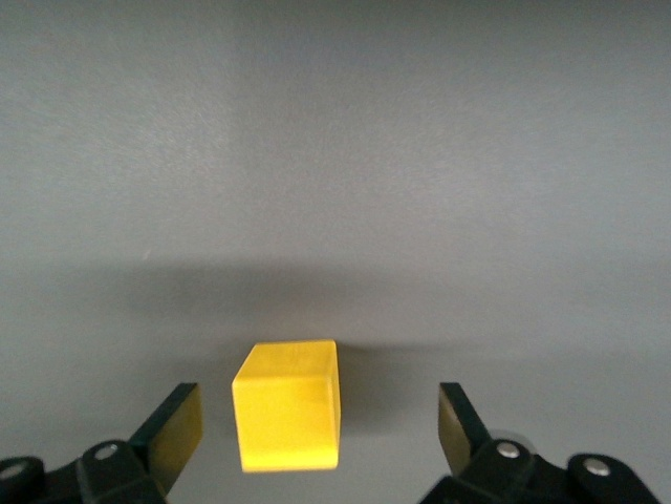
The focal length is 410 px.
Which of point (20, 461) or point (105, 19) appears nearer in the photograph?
point (20, 461)

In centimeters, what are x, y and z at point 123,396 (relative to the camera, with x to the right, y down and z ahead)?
(-13.2, 8.7, 24.7)

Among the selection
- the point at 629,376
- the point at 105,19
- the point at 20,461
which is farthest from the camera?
the point at 629,376

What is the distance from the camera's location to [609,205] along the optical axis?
0.747 feet

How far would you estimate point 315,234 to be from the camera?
23.2 centimetres

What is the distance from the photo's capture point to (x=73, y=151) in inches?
8.96

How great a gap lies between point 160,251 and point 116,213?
3.3cm

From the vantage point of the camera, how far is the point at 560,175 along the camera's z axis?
0.226 m

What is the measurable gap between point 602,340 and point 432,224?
0.406 feet

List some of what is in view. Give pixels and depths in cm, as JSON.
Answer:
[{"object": "block", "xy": [286, 403], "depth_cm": 18.9}]

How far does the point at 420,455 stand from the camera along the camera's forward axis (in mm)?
249

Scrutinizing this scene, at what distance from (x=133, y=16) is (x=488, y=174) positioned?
0.212 m

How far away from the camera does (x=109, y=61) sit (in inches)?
8.70

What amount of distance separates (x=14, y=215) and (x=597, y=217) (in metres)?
0.335

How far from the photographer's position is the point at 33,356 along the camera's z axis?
24.4cm

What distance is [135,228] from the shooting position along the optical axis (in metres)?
0.233

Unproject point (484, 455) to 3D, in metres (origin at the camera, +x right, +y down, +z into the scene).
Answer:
(0.038, 0.052, 0.104)

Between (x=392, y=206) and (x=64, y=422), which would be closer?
(x=392, y=206)
